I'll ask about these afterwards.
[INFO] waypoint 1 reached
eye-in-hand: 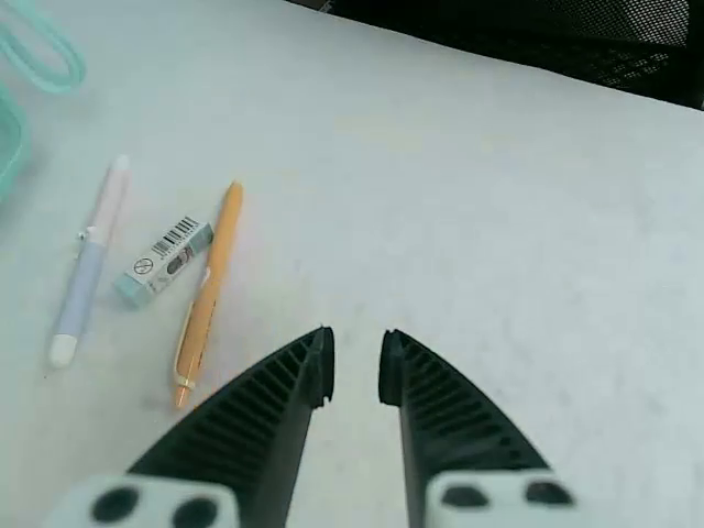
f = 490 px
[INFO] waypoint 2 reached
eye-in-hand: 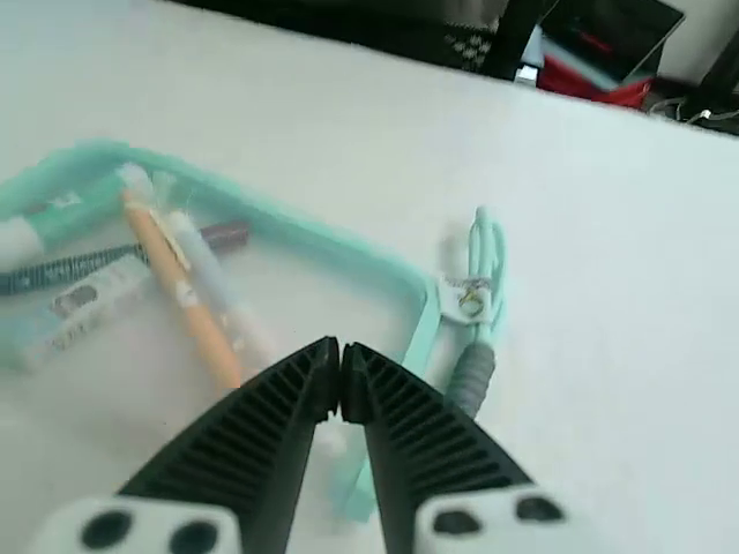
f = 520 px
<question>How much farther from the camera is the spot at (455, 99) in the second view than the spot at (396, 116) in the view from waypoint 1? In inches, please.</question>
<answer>2.3</answer>
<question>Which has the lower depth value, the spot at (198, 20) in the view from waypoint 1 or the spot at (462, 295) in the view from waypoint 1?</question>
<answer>spot at (462, 295) in the view from waypoint 1</answer>
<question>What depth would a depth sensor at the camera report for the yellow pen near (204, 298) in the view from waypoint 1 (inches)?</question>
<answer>10.8</answer>
